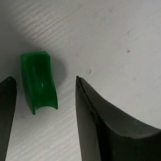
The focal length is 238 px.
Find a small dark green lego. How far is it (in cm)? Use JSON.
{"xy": [38, 81], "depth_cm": 14.2}
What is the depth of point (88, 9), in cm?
15.5
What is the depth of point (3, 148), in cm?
11.3
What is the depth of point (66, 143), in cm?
18.2
